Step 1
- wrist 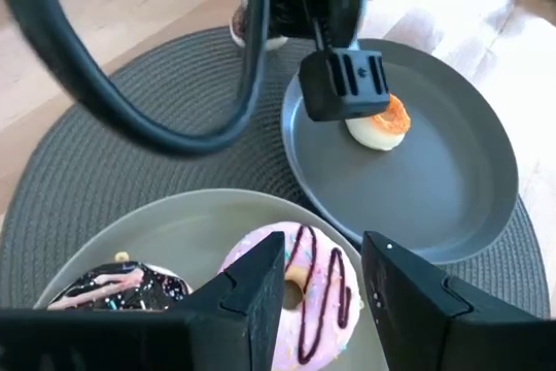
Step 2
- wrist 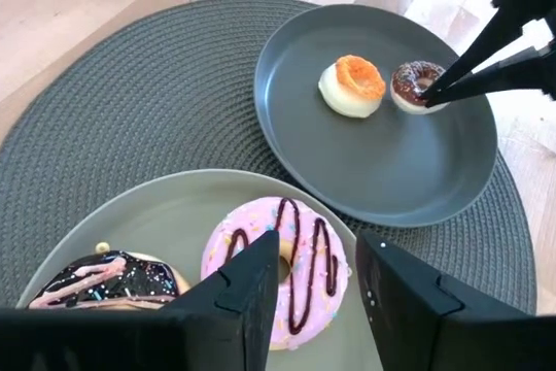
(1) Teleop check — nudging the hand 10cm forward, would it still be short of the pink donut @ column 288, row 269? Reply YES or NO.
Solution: NO
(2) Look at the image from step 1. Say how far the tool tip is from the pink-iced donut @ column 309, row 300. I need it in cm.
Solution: 8.8cm
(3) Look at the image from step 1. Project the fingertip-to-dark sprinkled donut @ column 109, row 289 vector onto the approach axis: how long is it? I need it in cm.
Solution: 4.0cm
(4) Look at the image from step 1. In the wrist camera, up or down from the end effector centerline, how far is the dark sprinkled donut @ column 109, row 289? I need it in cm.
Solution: Down 4.6cm
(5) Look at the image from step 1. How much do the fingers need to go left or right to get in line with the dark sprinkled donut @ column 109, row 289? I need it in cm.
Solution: Left 9.7cm
